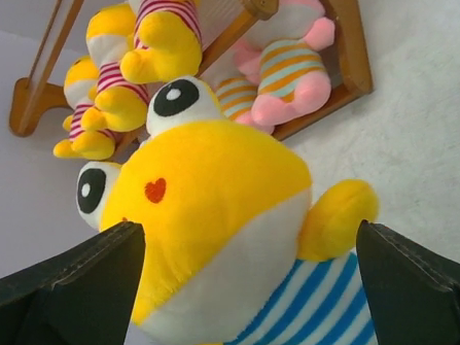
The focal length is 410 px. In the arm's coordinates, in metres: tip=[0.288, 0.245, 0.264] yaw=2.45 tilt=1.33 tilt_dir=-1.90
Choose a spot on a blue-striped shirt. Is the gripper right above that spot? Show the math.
Blue-striped shirt: pixel (316, 316)
Where the gripper would land: (329, 236)
Offset right in the image ≈ -0.017 m
Offset up in the image ≈ -0.034 m
Image right, in the arm's axes = (cos(yaw), sin(yaw)) = (cos(2.45), sin(2.45)) = (-0.770, 0.638)
Image up, in the arm's axes = (-sin(yaw), cos(yaw)) = (-0.638, -0.770)
Move = offset right × image right + offset up × image up = -0.017 × (-0.770, 0.638) + (-0.034) × (-0.638, -0.770) = (0.035, 0.015) m
Goal = tip + move = (0.288, 0.245) + (0.035, 0.015) = (0.323, 0.260) m
Distance to move = √(0.035² + 0.015²) = 0.038 m
Lined up (within 0.02 m)? 0.038 ≥ 0.02, so no
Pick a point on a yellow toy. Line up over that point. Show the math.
Yellow toy: pixel (119, 110)
Where the gripper would land: (329, 236)
Offset right in the image ≈ -0.363 m
Offset up in the image ≈ 0.198 m
Image right, in the arm's axes = (cos(yaw), sin(yaw)) = (cos(2.45), sin(2.45)) = (-0.770, 0.638)
Image up, in the arm's axes = (-sin(yaw), cos(yaw)) = (-0.638, -0.770)
Move = offset right × image right + offset up × image up = -0.363 × (-0.770, 0.638) + 0.198 × (-0.638, -0.770) = (0.153, -0.384) m
Goal = tip + move = (0.288, 0.245) + (0.153, -0.384) = (0.441, -0.139) m
Distance to move = √(0.153² + (-0.384)²) = 0.413 m
Lined up to begin with (within 0.02 m)? 0.413 ≥ 0.02, so no
